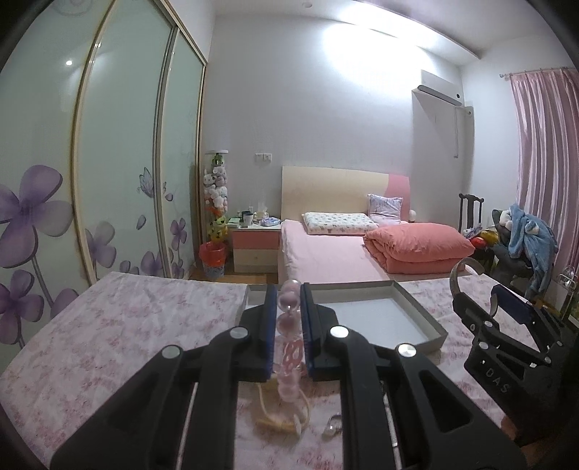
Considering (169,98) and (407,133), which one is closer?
(169,98)

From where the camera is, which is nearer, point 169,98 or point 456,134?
point 169,98

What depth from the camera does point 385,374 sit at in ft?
0.202

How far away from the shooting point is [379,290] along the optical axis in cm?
45.6

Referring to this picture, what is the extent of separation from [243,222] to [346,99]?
67.91 inches

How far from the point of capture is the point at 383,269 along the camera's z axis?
129.8 centimetres

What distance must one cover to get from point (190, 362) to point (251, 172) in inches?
90.15

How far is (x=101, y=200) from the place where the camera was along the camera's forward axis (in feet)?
2.564

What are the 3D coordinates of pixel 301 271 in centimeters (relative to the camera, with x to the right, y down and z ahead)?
(7.1, 20.4, 127.0)

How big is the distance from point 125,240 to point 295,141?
182.1cm

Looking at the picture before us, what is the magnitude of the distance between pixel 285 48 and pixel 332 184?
5.575 ft

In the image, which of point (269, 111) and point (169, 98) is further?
point (269, 111)

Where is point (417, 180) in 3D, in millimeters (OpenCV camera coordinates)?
(1567, -670, 2334)

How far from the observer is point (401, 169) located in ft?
7.516

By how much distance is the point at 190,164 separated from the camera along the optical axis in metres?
1.950

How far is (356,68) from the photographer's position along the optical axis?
6.379 ft

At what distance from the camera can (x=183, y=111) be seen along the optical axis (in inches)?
62.34

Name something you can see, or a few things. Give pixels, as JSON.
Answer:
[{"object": "yellow watch band", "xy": [282, 419]}, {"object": "pink bead bracelet", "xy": [290, 347]}]
